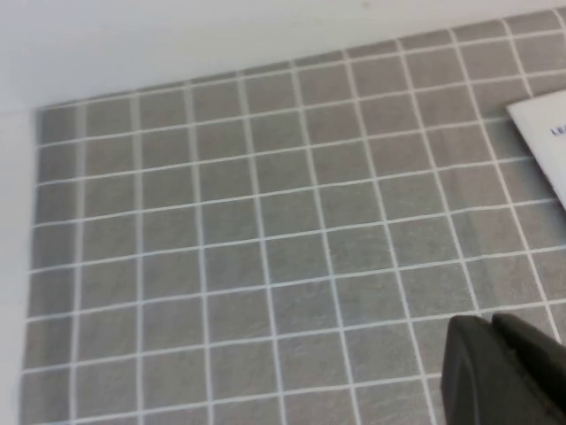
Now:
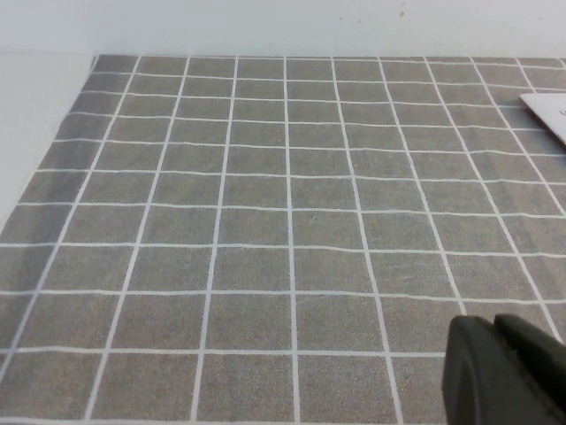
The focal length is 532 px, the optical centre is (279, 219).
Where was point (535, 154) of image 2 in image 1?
[520, 203]
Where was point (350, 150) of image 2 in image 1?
[323, 233]
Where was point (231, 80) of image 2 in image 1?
[186, 129]
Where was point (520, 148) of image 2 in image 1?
[504, 195]
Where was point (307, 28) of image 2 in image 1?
[259, 41]
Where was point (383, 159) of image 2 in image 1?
[358, 242]
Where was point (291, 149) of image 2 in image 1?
[262, 242]
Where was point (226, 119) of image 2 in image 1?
[190, 204]
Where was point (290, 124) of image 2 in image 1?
[257, 198]
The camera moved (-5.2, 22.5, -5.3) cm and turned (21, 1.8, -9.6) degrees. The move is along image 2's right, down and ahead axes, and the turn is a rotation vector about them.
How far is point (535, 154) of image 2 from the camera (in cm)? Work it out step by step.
In image 1: (520, 203)
Lens distortion: small
With the camera's turn undone = (520, 203) rotated by (-21, -1.8, 9.6) degrees = (499, 446)
Disparity in y = 446 − 154 = 292 px
Pixels from centre = 446 − 219 = 227 px
Depth = (focal length × move down − pixels from centre × move ahead) ÷ disparity = (532 × 22.5 − 227 × (-5.3)) ÷ 292 = (11970 − (-1203.1)) ÷ 292 = 13173.1 ÷ 292 = 45.1 cm
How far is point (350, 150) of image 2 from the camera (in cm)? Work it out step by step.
In image 1: (323, 233)
Lens distortion: small
With the camera's turn undone = (323, 233) rotated by (-21, -1.8, 9.6) degrees = (289, 445)
Disparity in y = 445 − 150 = 295 px
Pixels from centre = 445 − 219 = 226 px
Depth = (focal length × move down − pixels from centre × move ahead) ÷ disparity = (532 × 22.5 − 226 × (-5.3)) ÷ 295 = (11970 − (-1197.8)) ÷ 295 = 13167.8 ÷ 295 = 44.6 cm
